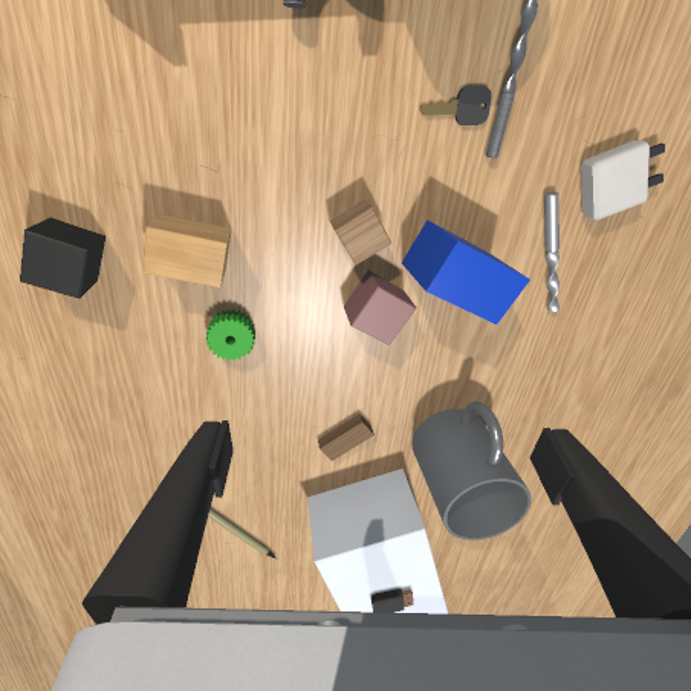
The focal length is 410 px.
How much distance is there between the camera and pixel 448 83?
0.895 feet

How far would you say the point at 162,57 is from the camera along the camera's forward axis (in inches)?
9.40

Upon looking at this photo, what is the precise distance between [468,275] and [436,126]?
106 millimetres

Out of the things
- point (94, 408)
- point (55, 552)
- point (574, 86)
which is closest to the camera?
point (574, 86)

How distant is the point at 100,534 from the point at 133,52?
44.2cm

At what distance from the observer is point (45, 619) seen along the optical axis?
1.588 feet

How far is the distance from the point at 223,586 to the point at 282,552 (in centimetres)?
9.1

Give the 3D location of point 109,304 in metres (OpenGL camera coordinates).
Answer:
(-0.182, 0.031, -0.308)

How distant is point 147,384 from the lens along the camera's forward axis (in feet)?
1.140

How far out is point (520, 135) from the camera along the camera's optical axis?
11.70 inches

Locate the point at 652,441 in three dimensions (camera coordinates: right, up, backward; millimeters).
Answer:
(346, -108, -489)

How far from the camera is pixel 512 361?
39.9 centimetres

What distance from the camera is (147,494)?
410 millimetres

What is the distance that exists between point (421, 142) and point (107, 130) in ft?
0.679

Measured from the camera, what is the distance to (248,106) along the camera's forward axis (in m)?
0.259

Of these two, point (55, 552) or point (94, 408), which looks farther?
point (55, 552)

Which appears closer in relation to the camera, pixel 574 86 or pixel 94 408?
pixel 574 86
